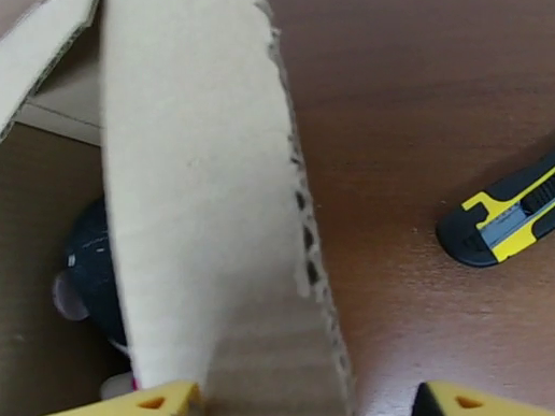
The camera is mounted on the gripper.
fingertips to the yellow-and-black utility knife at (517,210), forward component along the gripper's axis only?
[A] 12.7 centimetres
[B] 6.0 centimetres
A
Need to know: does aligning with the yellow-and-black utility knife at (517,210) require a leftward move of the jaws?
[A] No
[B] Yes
A
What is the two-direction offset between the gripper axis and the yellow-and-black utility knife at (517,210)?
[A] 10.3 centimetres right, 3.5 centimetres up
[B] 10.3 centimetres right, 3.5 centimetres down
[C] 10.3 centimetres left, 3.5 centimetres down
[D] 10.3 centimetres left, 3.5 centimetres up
B
